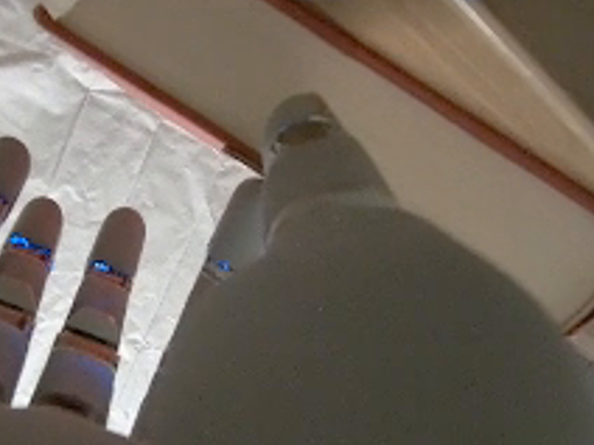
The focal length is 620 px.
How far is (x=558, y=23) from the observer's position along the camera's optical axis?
126 millimetres

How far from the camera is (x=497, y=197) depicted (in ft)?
0.583

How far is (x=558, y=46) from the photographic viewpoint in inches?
5.05

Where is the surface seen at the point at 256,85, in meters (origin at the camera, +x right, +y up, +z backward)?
(-0.012, 0.033, -0.164)

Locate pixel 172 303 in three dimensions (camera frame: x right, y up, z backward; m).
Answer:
(-0.200, -0.118, -0.952)

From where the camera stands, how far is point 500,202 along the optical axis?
17.8 cm

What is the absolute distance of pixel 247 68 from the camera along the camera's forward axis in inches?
6.42

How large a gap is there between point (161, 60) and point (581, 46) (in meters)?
0.090

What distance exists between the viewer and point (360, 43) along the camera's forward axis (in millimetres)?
164

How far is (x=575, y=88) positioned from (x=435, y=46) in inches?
1.04

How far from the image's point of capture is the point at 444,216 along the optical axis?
0.176m

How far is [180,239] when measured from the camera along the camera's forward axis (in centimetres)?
93.0

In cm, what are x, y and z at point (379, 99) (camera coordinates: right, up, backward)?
(1.9, 2.9, -17.0)

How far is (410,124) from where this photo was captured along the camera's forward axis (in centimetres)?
17.2
